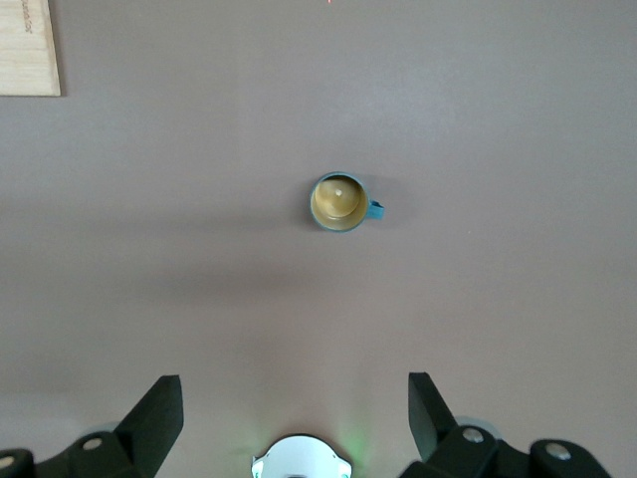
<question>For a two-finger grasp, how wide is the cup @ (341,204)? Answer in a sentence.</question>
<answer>That'd be about 9.2 cm.</answer>
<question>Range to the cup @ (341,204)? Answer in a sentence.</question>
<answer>I'd estimate 61.4 cm.</answer>
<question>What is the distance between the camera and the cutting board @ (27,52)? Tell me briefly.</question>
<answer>Close to 57.3 cm.</answer>
